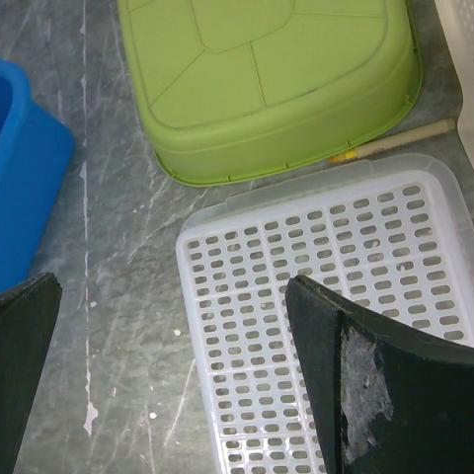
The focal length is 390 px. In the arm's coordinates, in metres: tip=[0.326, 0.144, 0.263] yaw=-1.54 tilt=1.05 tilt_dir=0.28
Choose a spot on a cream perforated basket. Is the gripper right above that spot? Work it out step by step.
Cream perforated basket: pixel (380, 231)
Spot straight below the gripper: (265, 279)
Gap right in the image ~ 0.079 m
Gap up in the image ~ 0.033 m
Image right, in the arm's axes = (cos(yaw), sin(yaw)) = (cos(-1.54), sin(-1.54)) = (0.031, -1.000)
Image up, in the arm's axes = (-sin(yaw), cos(yaw)) = (1.000, 0.031)
Move = gap right * image right + gap up * image up = 0.079 * (0.031, -1.000) + 0.033 * (1.000, 0.031) = (0.035, -0.078) m
Target = tip + move = (0.326, 0.144) + (0.035, -0.078) = (0.361, 0.066) m
Distance to move = sqrt(0.035**2 + (-0.078)**2) = 0.085 m
Lined up (within 0.02 m)? 0.085 >= 0.02, so no
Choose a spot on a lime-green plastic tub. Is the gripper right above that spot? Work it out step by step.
Lime-green plastic tub: pixel (253, 88)
Spot straight below the gripper: (265, 279)
Gap right in the image ~ -0.011 m
Gap up in the image ~ 0.161 m
Image right, in the arm's axes = (cos(yaw), sin(yaw)) = (cos(-1.54), sin(-1.54)) = (0.031, -1.000)
Image up, in the arm's axes = (-sin(yaw), cos(yaw)) = (1.000, 0.031)
Move = gap right * image right + gap up * image up = -0.011 * (0.031, -1.000) + 0.161 * (1.000, 0.031) = (0.161, 0.016) m
Target = tip + move = (0.326, 0.144) + (0.161, 0.016) = (0.487, 0.160) m
Distance to move = sqrt(0.161**2 + 0.016**2) = 0.162 m
Lined up (within 0.02 m)? 0.162 >= 0.02, so no
